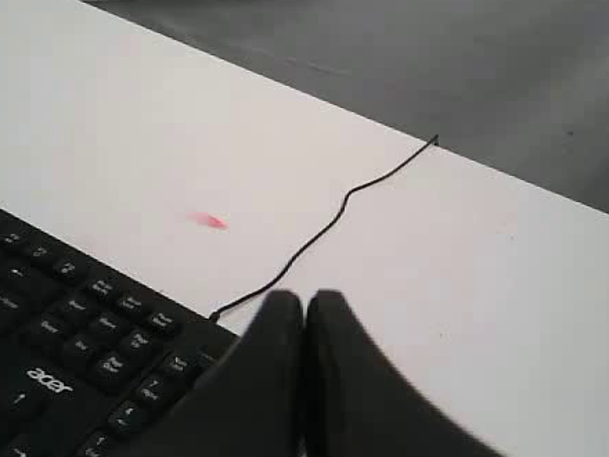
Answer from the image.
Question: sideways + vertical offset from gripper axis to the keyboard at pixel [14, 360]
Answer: The alignment correction needed for the keyboard at pixel [14, 360] in the gripper's own frame is 12.1 cm left and 10.2 cm down.

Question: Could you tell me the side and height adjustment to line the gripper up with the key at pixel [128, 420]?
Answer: Move the gripper 6.9 cm left and 11.8 cm down.

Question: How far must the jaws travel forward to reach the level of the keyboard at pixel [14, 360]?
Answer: About 15.2 cm, forward only.

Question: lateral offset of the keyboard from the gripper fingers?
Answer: About 12.1 cm left.

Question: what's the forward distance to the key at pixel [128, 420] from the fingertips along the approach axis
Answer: Around 13.2 cm forward.

